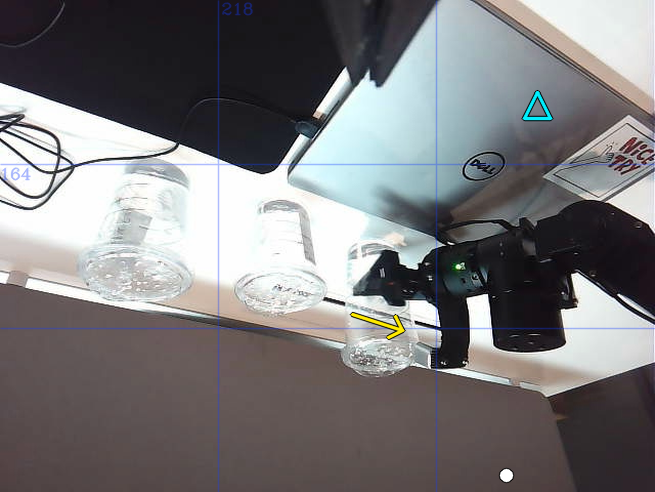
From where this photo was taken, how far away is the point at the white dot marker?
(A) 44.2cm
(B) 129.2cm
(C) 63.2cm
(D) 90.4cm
(D) 90.4cm
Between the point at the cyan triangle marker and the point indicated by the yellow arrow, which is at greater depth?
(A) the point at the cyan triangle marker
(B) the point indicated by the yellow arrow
(B) the point indicated by the yellow arrow
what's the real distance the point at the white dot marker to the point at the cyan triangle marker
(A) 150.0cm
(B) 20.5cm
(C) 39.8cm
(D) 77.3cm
(D) 77.3cm
